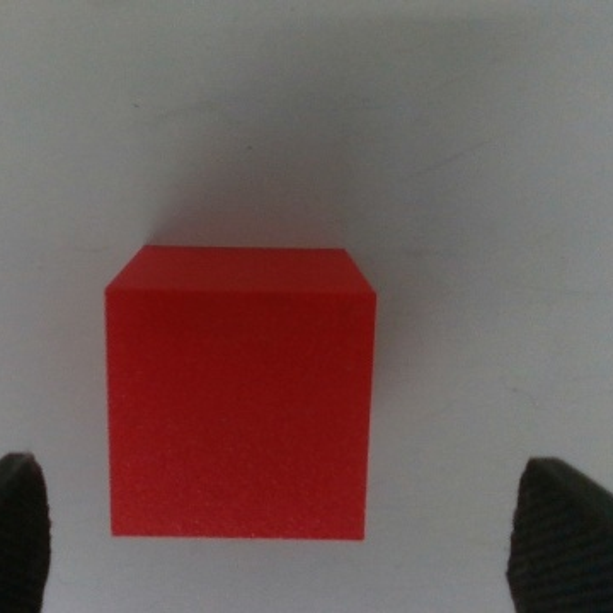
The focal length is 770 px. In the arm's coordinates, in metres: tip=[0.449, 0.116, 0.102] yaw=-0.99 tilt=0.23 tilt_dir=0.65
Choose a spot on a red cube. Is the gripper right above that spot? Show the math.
Red cube: pixel (240, 324)
Spot straight below the gripper: (271, 469)
Offset right in the picture ≈ -0.006 m
Offset up in the picture ≈ 0.028 m
Picture right, in the arm's axes = (cos(yaw), sin(yaw)) = (cos(-0.99), sin(-0.99)) = (0.549, -0.836)
Picture up, in the arm's axes = (-sin(yaw), cos(yaw)) = (0.836, 0.549)
Move = offset right × picture right + offset up × picture up = -0.006 × (0.549, -0.836) + 0.028 × (0.836, 0.549) = (0.020, 0.020) m
Target = tip + move = (0.449, 0.116) + (0.020, 0.020) = (0.469, 0.136) m
Distance to move = √(0.020² + 0.020²) = 0.028 m
Lined up (within 0.02 m)? 0.028 ≥ 0.02, so no
